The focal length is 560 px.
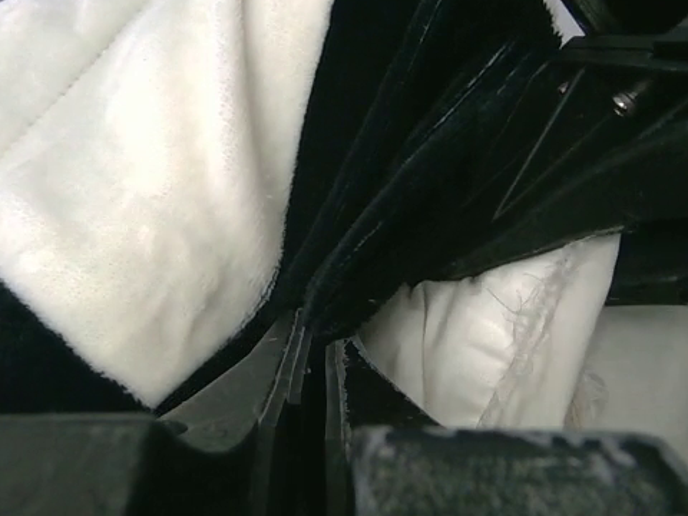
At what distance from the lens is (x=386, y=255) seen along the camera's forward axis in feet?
0.464

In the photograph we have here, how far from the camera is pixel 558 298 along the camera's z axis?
0.484 feet

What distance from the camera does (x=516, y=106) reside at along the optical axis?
0.150 m

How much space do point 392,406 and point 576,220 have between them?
0.078m

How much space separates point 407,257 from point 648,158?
59 mm

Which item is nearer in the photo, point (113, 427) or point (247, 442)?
point (113, 427)

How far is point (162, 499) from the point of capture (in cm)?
3.6

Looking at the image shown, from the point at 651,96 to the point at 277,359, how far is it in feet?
0.337

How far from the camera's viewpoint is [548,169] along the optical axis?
142 mm

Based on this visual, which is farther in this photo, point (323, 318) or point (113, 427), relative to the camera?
point (323, 318)

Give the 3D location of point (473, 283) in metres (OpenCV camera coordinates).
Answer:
(0.037, 0.007, 0.157)

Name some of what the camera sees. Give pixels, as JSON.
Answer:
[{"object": "pillowcase", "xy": [132, 195]}]

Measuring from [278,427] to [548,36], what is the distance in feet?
0.448

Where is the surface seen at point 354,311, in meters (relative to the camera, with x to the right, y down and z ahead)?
(0.002, 0.013, 0.136)

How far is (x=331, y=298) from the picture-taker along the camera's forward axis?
0.133 metres

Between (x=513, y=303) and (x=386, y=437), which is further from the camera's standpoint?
(x=513, y=303)

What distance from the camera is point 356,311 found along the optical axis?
0.447 feet

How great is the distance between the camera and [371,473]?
30 mm
